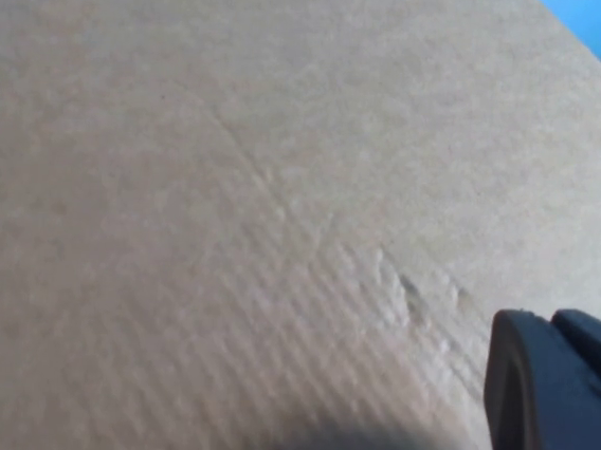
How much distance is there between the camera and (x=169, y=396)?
105 millimetres

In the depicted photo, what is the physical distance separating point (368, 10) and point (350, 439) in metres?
0.13

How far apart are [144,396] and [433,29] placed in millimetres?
146

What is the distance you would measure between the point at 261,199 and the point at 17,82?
5.4 cm

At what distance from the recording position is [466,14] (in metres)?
0.21

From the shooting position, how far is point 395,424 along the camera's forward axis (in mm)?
119

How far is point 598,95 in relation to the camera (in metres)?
0.21

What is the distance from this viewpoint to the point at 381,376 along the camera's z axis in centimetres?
12.3

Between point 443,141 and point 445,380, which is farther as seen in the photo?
point 443,141

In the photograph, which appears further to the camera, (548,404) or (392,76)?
(392,76)

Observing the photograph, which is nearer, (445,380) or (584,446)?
(584,446)

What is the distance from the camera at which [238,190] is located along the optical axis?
0.14 m

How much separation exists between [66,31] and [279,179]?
0.06 meters

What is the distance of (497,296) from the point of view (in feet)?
0.48

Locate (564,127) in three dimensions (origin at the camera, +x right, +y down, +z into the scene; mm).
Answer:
(79, -29, 194)

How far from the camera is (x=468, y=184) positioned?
0.540 feet

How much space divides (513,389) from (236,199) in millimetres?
65

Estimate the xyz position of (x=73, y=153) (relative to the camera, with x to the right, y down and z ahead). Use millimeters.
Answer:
(-44, -14, 124)

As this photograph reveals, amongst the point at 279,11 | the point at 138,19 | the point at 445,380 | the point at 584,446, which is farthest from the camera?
the point at 279,11

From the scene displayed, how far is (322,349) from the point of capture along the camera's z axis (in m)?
0.12

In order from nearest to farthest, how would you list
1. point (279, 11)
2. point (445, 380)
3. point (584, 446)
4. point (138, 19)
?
point (584, 446), point (445, 380), point (138, 19), point (279, 11)

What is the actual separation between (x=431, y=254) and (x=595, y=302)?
0.147 feet

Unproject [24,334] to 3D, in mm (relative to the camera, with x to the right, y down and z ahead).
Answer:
(-43, 17, 101)
